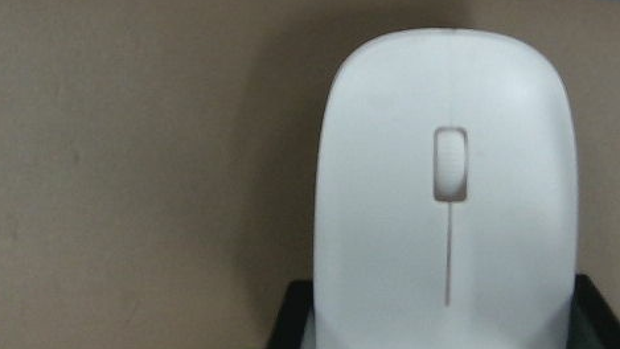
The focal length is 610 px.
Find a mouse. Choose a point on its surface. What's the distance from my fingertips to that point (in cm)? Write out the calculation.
Where the fingertips would meet: pixel (436, 308), depth ~ 16.0 cm
Mouse: pixel (446, 262), depth ~ 13.5 cm
Forward = object depth - fingertip depth = 13.5 - 16.0 = -2.5 cm
Right of the fingertips ~ 0.0 cm
Down from the fingertips ~ -1.9 cm
Distance = sqrt(forward**2 + right**2 + down**2) = sqrt((-2.5)**2 + 0.0**2 + (-1.9)**2) = 3.1 cm
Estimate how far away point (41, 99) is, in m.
0.155
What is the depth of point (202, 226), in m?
0.165
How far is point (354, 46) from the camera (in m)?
0.156
